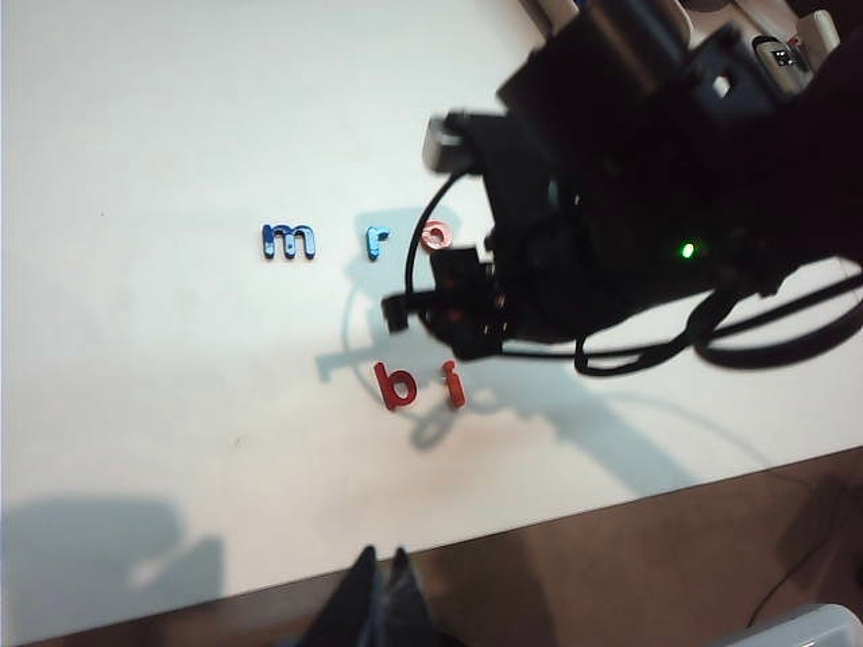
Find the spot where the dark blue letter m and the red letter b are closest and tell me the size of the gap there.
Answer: About 86 mm.
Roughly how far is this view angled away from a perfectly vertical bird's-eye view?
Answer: About 28 degrees.
